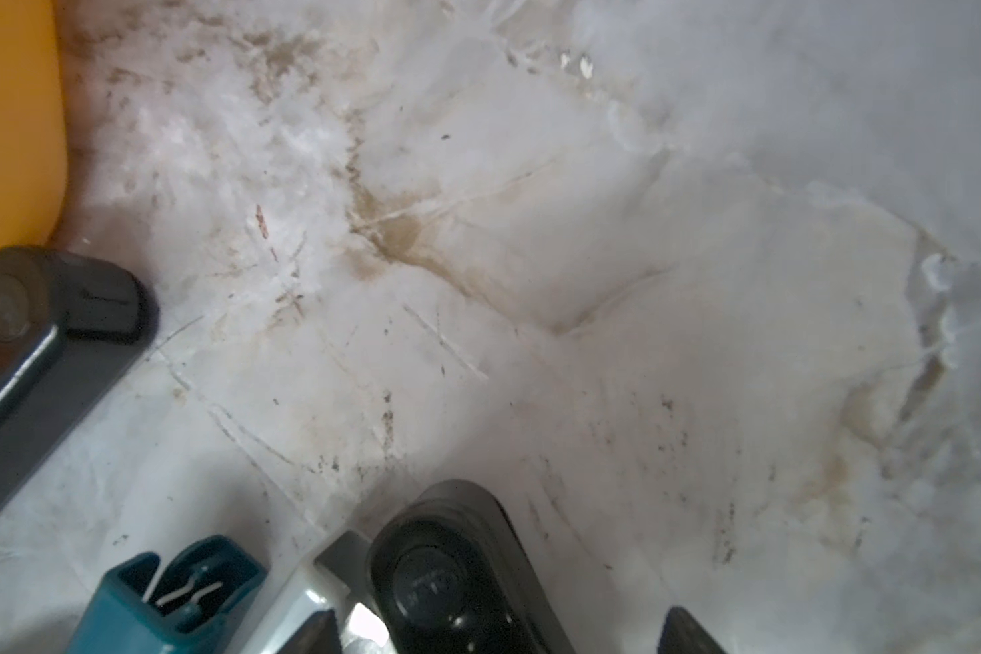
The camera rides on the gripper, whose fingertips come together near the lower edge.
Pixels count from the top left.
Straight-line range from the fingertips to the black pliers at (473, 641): 0.008 m.
